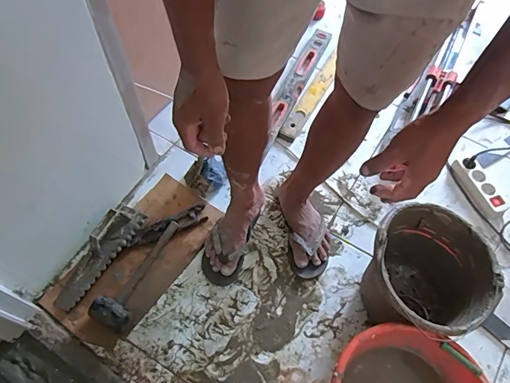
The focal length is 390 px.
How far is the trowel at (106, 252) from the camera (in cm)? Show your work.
Edges: (134, 211), (56, 307)
Physical size: about 30.1 cm
Apparent size = sqrt((134 - 56)^2 + (307 - 211)^2) = 124 px
Distance = focal length * physical size / apparent size = 390 * 30.1 / 124 = 94.7 cm
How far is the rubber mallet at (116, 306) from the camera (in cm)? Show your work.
Edges: (173, 220), (114, 330)
Physical size: about 29.9 cm
Apparent size = sqrt((173 - 114)^2 + (330 - 220)^2) = 125 px
Distance = focal length * physical size / apparent size = 390 * 29.9 / 125 = 93.3 cm
